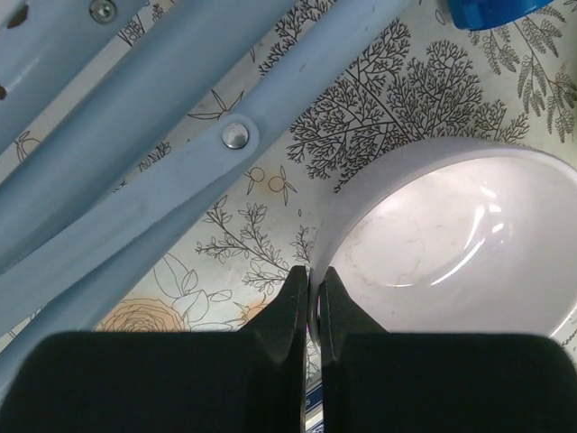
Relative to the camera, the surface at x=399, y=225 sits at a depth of 17 cm.
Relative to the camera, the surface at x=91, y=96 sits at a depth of 9 cm.
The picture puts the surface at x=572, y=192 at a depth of 13 cm.
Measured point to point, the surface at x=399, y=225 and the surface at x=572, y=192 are 7 cm apart.
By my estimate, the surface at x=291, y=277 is 13 cm from the camera.
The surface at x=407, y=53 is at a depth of 15 cm.
